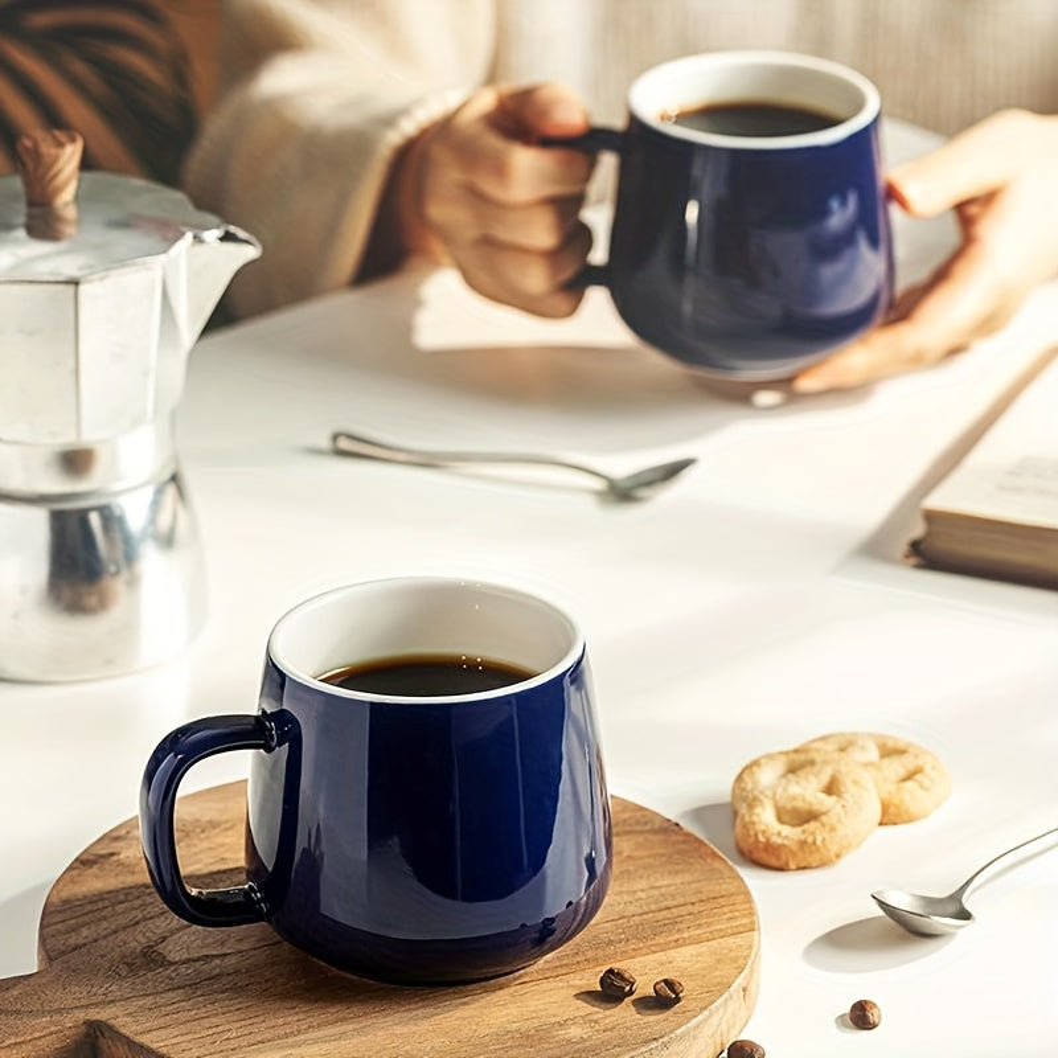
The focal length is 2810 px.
* **camera-nearest of the ring-shaped cookie at (803, 808) and the metal spoon at (452, 459):** the ring-shaped cookie
* **camera depth of the cookie on table at (893, 771):** 827 millimetres
* **the navy blue ceramic mug at (406, 784) range from camera:** 693 millimetres
* **measured depth of the spot at pixel (679, 184):** 1045 millimetres
